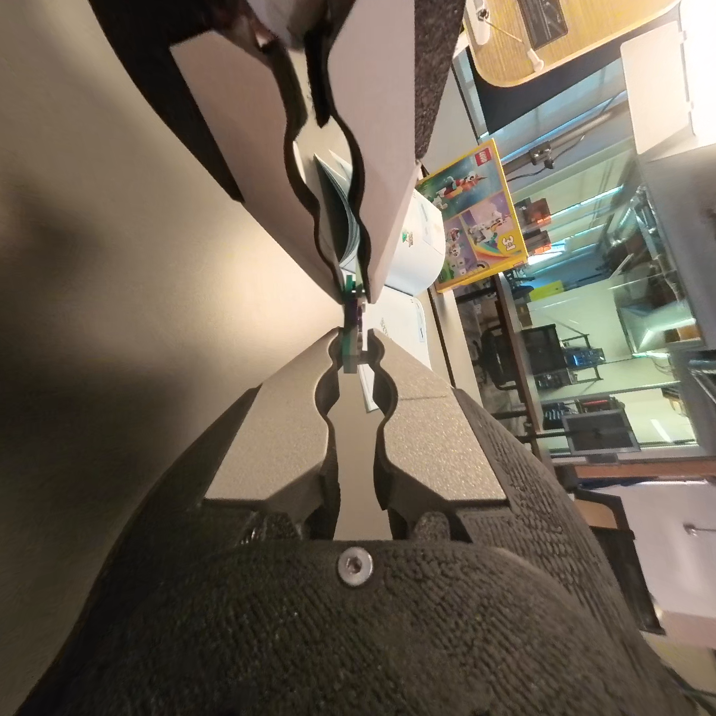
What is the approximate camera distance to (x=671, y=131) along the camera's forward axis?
530mm

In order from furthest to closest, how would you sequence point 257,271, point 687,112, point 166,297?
point 687,112, point 257,271, point 166,297

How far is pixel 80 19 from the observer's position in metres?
0.134

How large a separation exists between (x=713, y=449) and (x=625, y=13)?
20.577 ft

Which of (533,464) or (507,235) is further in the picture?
(507,235)

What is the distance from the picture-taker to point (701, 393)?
13.956ft

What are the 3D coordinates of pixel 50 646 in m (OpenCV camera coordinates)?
(-0.087, 0.082, 0.085)

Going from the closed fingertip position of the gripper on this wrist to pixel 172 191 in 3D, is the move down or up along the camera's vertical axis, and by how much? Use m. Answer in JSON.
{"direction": "up", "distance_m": 0.070}

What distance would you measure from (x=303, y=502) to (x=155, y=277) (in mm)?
122

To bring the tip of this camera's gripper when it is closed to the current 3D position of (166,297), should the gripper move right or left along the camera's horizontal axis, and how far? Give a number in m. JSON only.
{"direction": "left", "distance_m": 0.086}

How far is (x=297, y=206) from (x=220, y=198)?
9.6cm

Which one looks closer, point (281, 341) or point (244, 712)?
point (244, 712)

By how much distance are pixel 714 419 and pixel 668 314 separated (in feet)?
5.517

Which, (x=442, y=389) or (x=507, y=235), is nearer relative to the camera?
(x=442, y=389)

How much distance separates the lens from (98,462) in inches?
4.05

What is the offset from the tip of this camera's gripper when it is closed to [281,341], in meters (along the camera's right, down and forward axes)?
(-0.048, 0.003, 0.035)

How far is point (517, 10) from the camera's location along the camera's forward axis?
369 millimetres

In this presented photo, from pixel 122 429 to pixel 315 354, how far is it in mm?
76

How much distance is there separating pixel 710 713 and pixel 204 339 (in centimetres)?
722.5

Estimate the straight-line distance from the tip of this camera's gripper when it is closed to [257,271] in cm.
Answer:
8.0

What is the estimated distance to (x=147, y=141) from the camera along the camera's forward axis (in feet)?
0.481

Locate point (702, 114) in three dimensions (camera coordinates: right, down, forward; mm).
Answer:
(564, -398, 492)

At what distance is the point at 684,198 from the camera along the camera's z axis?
3.660 metres

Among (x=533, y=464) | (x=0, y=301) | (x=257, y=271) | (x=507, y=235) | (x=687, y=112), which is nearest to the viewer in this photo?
(x=533, y=464)

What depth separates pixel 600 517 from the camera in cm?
202.0

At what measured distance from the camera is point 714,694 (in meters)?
3.862

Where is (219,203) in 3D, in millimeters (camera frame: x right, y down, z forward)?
(-80, -90, 174)
